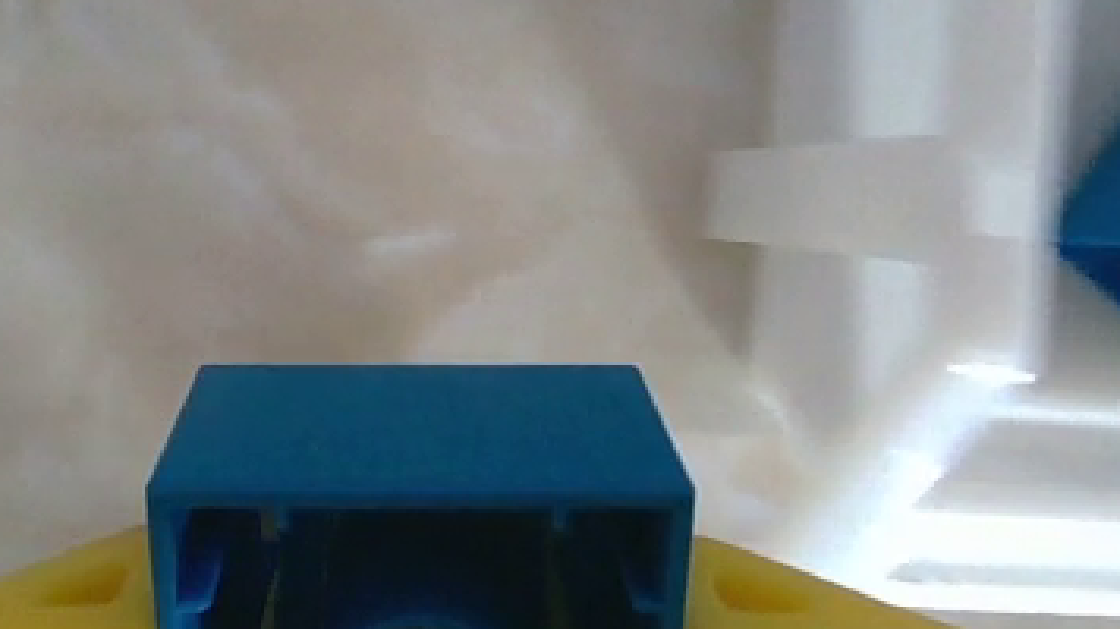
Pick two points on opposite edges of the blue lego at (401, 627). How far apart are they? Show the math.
Real size ≈ 3.1 cm
Edge pixels: (158, 627), (681, 627)
Size in pixels = 681 − 158 = 523 px
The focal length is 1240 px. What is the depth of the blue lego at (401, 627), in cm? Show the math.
Distance = focal length × real size ÷ size in pixels = 1240 × 3.1 ÷ 523 = 7.3 cm
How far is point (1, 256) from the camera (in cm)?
19.2
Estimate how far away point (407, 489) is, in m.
0.074
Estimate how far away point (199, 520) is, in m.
0.080
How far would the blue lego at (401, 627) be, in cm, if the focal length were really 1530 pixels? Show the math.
Distance = focal length × real size ÷ size in pixels = 1530 × 3.1 ÷ 523 = 9.1 cm
